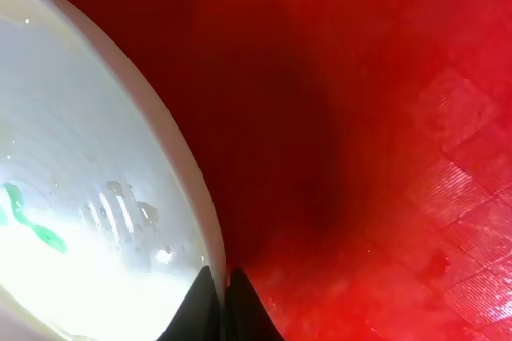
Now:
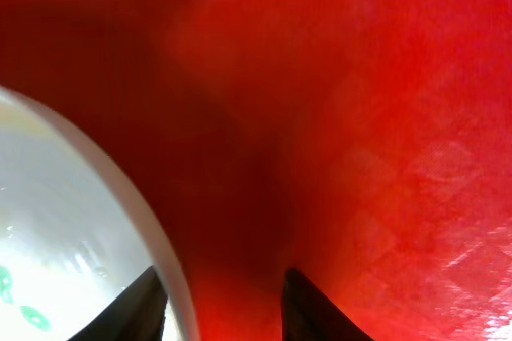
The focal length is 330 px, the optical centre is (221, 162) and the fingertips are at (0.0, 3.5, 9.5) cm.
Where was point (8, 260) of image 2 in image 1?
[18, 180]
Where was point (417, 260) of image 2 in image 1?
out of view
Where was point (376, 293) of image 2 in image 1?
[457, 188]
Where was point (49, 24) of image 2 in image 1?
out of view
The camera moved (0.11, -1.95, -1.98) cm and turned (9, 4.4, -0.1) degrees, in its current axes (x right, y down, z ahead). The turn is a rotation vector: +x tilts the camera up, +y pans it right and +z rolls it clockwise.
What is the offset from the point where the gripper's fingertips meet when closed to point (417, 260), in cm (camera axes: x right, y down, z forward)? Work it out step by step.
Match in image 1: out of view, so can't triangulate
Depth by eye ≈ 8.3 cm
Right of the camera = (x − centre x) × depth ÷ focal length = (417 − 221) × 8.3 ÷ 330 = 4.9 cm
Down from the camera = (y − centre y) × depth ÷ focal length = (260 − 162) × 8.3 ÷ 330 = 2.5 cm
Offset = (right, down, depth) − fingertips = (4.9, 2.5, 8.3) − (0.0, 3.5, 9.5) = (4.9, -1.0, -1.2) cm
Would the fingertips close on that exact spot? no
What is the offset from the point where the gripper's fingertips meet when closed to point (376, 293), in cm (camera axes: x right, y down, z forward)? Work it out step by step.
Match in image 1: (457, 188)
Lens distortion: small
Without the rotation = (457, 188) rotated by (-9, -4.4, 0.1) degrees = (426, 239)
Parallax in y = 239 − 293 = -54 px
Pixels from centre = 239 − 162 = 77 px
Depth = (focal length × move down − pixels from centre × move ahead) ÷ parallax = (330 × (-1.95) − 77 × (-1.98)) ÷ (-54) = (-643.5 − (-152.46)) ÷ (-54) = -491.04 ÷ (-54) = 9.1 cm
Right of the camera = (x − centre x) × depth ÷ focal length = (376 − 221) × 9.1 ÷ 330 = 4.3 cm
Down from the camera = (y − centre y) × depth ÷ focal length = (293 − 162) × 9.1 ÷ 330 = 3.6 cm
Offset = (right, down, depth) − fingertips = (4.3, 3.6, 9.1) − (0.0, 3.5, 9.5) = (4.3, 0.1, -0.4) cm
Would the fingertips close on that exact spot? maybe
